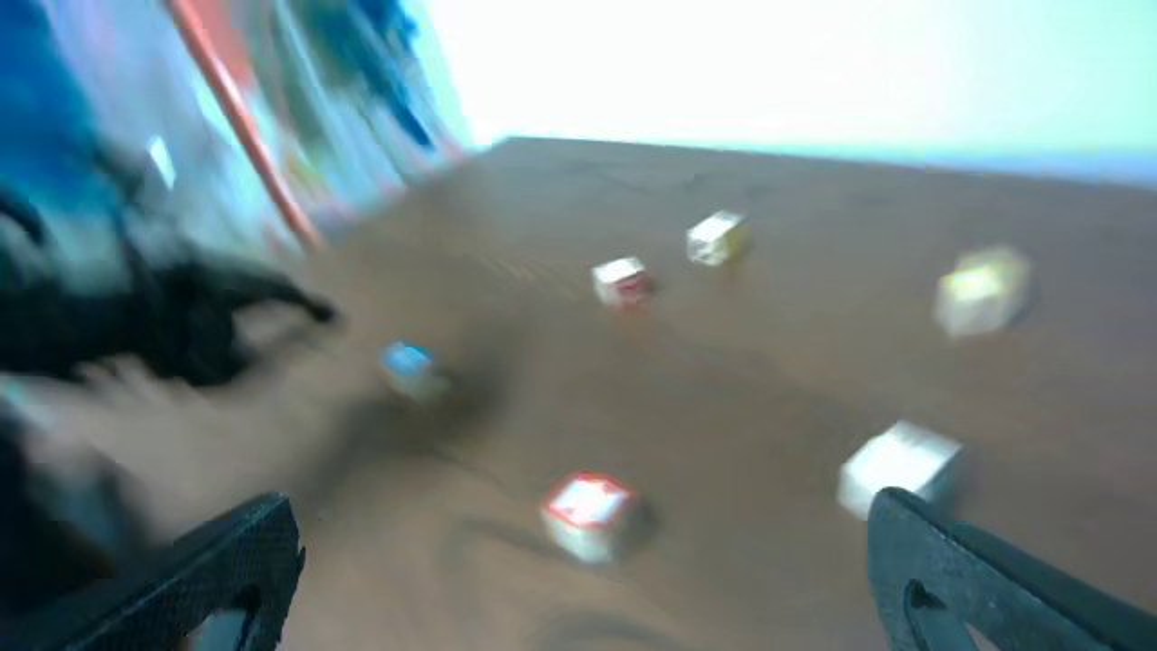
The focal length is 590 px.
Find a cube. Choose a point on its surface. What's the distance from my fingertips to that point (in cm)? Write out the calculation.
Where the fingertips would meet: at (571, 538), depth ≈ 9.5 cm
Cube: at (906, 460), depth ≈ 27.6 cm
Ahead = object depth - fingertip depth = 27.6 - 9.5 = 18.1 cm
Right of the fingertips ≈ 15.8 cm
Down from the fingertips ≈ 3.0 cm
Distance = √(ahead² + right² + down²) = √(18.1² + 15.8² + 3.0²) = 24.2 cm
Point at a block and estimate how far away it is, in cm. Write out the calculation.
Location: (716, 237)
Edge pixels: (687, 238), (745, 238)
Apparent size = 745 - 687 = 58 px
Actual size ≈ 5.1 cm
Distance from the camera = focal length · actual size / apparent size = 590 · 5.1 / 58 = 51.9 cm
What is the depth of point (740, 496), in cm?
32.1
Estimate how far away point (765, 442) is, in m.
0.344
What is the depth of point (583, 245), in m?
0.640
